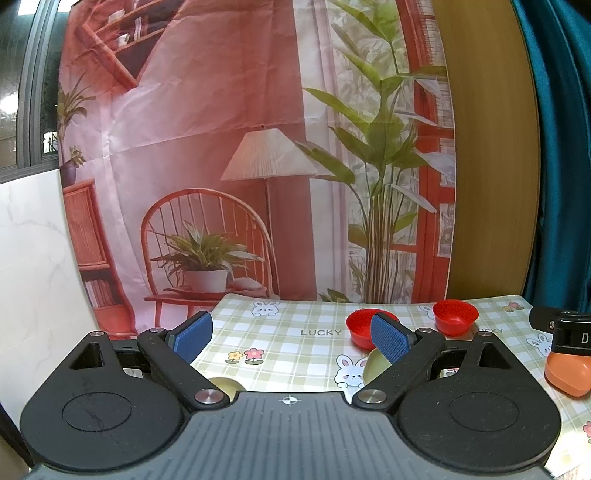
Measured from the camera, point (202, 216) is 73.6 cm away.
Point (221, 99) lies at roughly 61.4 cm from the camera.
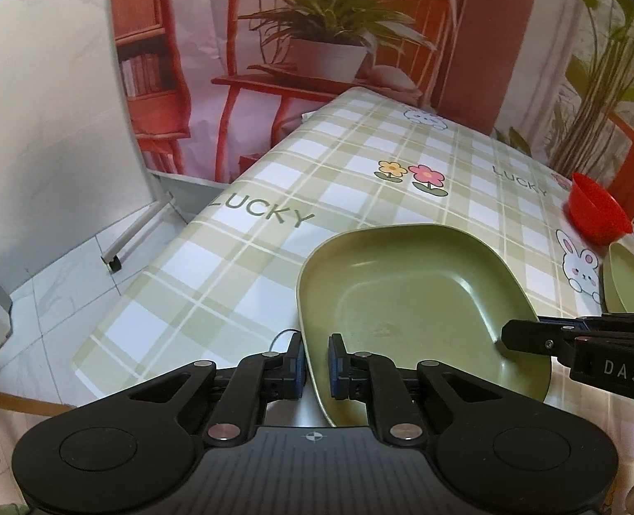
Measured from the camera, point (390, 260) is 21.1 cm away.
Point (315, 127) lies at roughly 37.1 cm from the camera.
